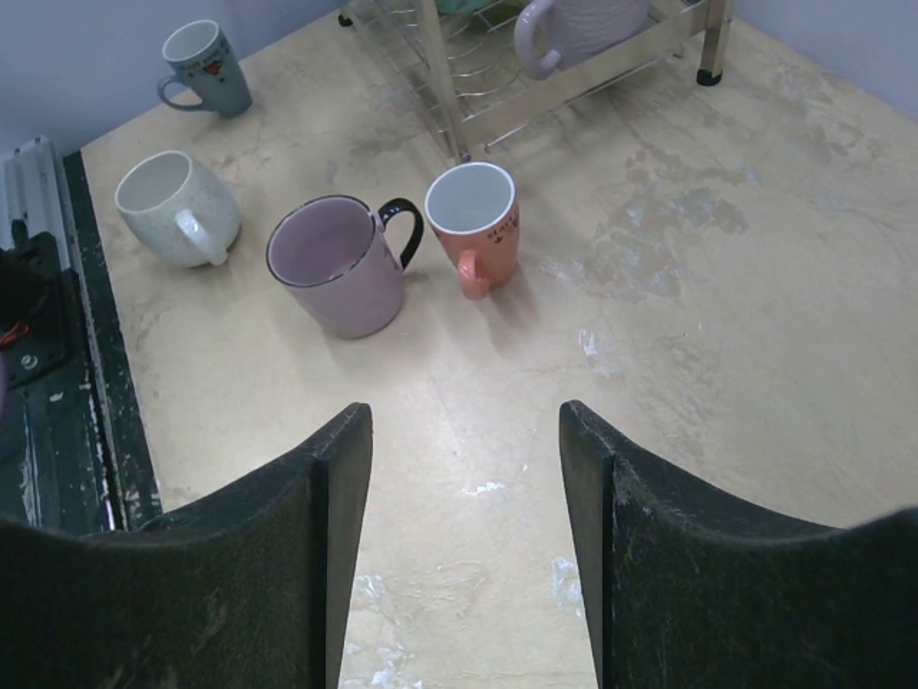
Prompt: After a quarter turn counterclockwise, is the cup above or below the purple mug at 330,254?
Response: Above.

Prompt: Which gripper side, left or right, should face the purple mug at 330,254 for a sideways push, as the camera sees it?
Response: Left.

Prompt: Cutting a strip off one side of this photo to lose the white mug at 182,214 but keep the cup, which side should I cut, left or right?
Response: Left.

Prompt: If this photo were cropped to just its right half, would most of the handle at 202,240 survive the crop?
Response: No.

Prompt: Which side edge of the image, right or left, would the handle reach if pushed sideways along the longest route out?
Response: Right.

Prompt: Suppose the white mug at 182,214 gets flicked horizontally so it crosses the whole picture before leaving. Does it go right or left?
Response: Right.

